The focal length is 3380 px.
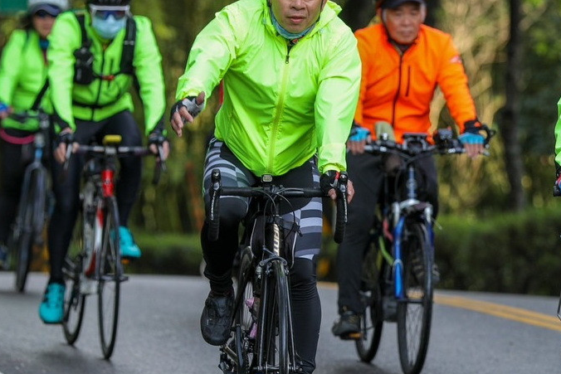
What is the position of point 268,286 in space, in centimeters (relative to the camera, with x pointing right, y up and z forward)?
(-5, -40, 1356)

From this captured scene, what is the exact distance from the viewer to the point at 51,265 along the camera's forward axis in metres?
21.3

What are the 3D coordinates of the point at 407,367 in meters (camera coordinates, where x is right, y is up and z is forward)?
(0.71, -1.02, 19.00)

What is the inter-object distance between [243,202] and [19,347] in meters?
6.49

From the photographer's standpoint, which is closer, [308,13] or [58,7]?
[308,13]

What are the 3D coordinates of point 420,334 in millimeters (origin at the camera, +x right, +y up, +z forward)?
(769, -813, 18575)

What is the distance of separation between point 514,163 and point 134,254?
36.2 meters

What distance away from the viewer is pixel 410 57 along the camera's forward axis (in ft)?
65.5

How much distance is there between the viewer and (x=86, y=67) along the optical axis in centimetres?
2093

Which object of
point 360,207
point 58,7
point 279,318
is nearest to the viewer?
point 279,318

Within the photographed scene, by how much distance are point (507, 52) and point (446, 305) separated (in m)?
29.2

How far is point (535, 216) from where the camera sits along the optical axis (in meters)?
39.8

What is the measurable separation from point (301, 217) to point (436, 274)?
4.82 m

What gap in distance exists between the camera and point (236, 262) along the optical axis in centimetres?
1539

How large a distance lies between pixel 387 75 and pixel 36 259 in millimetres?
17060

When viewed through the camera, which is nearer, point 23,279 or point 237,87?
point 237,87

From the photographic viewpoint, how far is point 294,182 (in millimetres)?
14500

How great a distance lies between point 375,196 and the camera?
20060mm

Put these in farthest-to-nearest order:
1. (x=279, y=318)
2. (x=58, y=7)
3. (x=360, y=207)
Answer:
(x=58, y=7), (x=360, y=207), (x=279, y=318)

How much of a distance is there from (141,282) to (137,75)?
981 cm

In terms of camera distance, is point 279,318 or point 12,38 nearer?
point 279,318

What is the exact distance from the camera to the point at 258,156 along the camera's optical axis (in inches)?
564

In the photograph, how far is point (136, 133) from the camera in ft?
70.6
